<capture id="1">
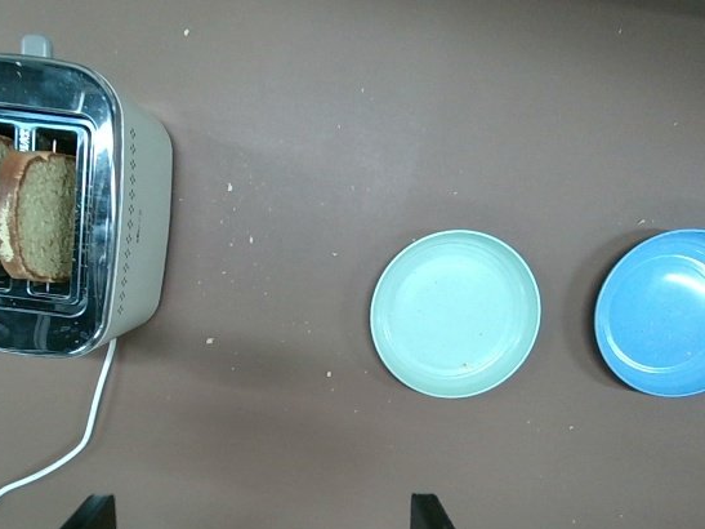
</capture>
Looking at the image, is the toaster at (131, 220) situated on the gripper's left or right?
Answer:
left
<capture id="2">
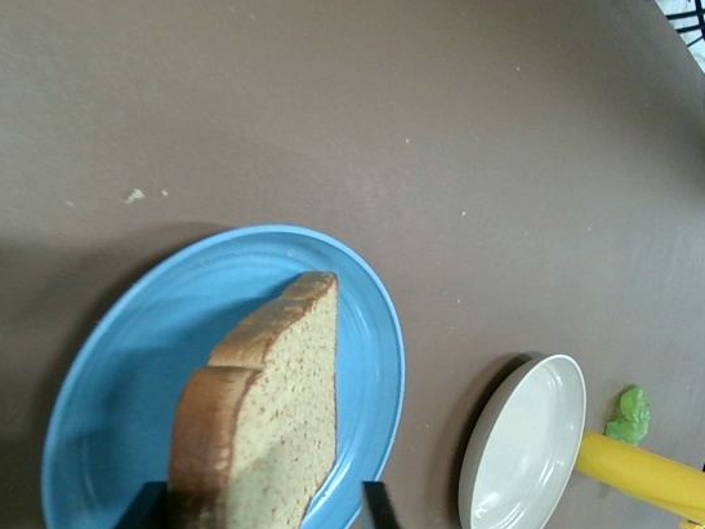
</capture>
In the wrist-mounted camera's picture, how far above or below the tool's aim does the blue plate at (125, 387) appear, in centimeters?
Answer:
2.9cm up
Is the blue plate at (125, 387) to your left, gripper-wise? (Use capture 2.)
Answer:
yep
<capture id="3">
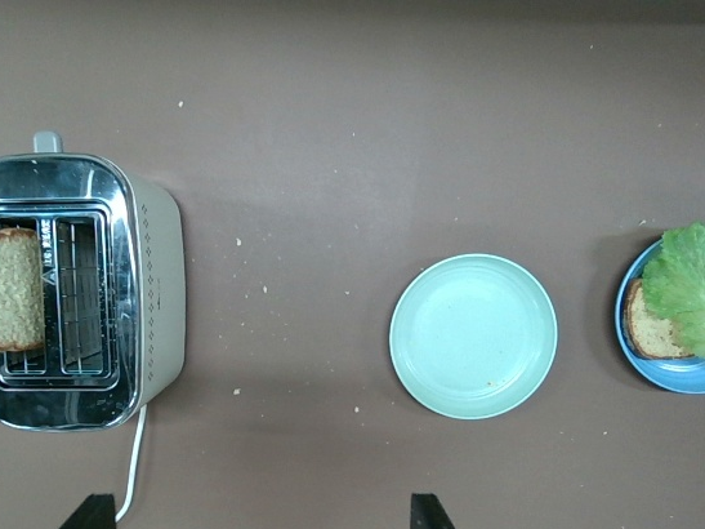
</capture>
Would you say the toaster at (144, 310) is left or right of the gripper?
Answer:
left
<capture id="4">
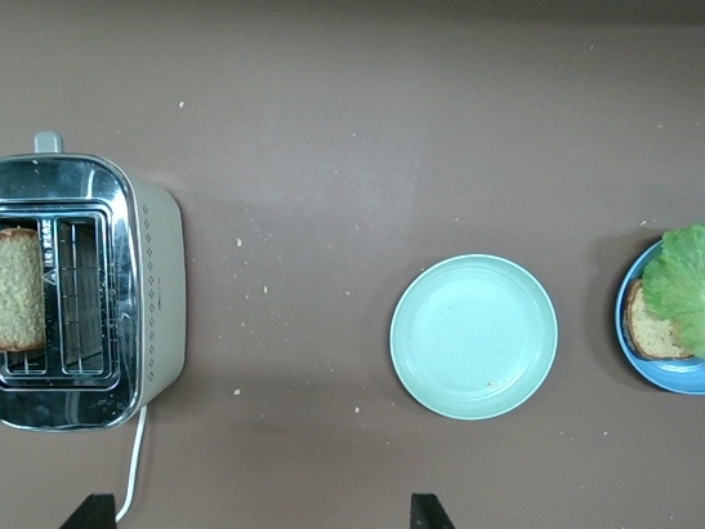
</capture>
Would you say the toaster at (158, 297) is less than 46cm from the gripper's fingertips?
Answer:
yep
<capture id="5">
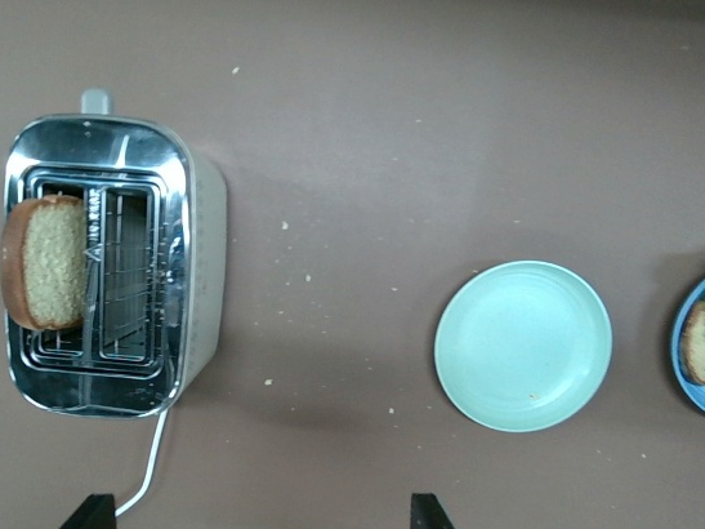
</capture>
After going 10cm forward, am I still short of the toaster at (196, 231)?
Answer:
yep
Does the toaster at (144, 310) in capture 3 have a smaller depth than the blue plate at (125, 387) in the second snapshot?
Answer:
nope
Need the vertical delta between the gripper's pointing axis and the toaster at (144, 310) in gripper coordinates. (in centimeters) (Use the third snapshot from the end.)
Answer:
4.2cm up
